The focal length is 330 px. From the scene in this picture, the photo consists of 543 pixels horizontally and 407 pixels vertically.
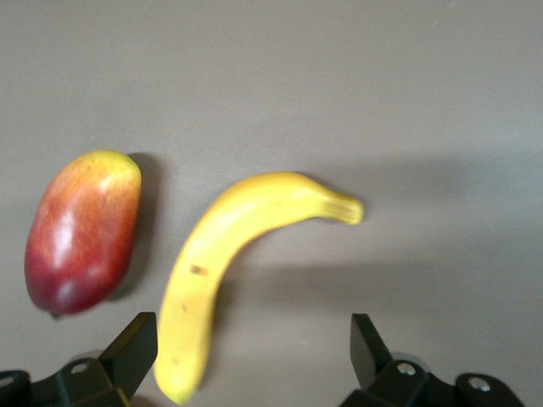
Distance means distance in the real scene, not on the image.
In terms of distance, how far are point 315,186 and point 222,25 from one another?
0.457ft

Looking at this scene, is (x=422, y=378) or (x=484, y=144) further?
(x=484, y=144)

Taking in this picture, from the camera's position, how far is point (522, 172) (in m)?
0.21

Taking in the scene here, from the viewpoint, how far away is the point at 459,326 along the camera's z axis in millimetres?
222

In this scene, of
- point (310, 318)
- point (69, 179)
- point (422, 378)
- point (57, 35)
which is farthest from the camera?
point (57, 35)

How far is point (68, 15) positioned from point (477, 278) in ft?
1.19

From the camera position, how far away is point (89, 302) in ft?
0.72

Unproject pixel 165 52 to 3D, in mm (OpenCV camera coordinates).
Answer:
(-82, -117, 246)

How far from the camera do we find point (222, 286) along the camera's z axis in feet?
0.81

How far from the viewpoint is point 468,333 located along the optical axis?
0.22 metres

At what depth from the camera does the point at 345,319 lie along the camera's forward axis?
233 mm

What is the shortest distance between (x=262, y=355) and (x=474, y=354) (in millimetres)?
147

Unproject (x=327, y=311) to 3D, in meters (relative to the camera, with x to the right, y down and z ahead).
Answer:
(0.038, 0.075, 0.235)

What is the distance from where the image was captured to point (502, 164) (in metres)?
0.21

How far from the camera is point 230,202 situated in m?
0.21

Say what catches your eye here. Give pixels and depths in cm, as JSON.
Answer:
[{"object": "red-yellow mango", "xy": [81, 229], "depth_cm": 20.5}, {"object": "banana", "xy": [229, 254], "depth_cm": 21.2}]

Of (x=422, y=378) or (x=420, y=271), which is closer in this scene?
(x=422, y=378)

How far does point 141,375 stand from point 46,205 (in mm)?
135
